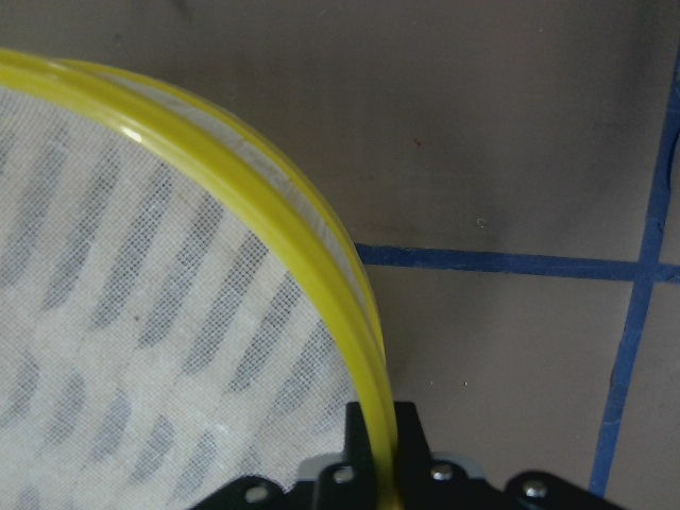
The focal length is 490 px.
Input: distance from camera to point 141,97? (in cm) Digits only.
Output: 10.3
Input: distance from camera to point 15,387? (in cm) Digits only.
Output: 15.9
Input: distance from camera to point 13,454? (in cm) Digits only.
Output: 16.6
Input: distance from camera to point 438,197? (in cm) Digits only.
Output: 23.8
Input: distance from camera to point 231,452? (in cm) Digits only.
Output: 16.0
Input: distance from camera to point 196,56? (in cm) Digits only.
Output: 22.5
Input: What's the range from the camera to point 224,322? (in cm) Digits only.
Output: 14.7
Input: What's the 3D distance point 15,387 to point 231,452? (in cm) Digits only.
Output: 7.3
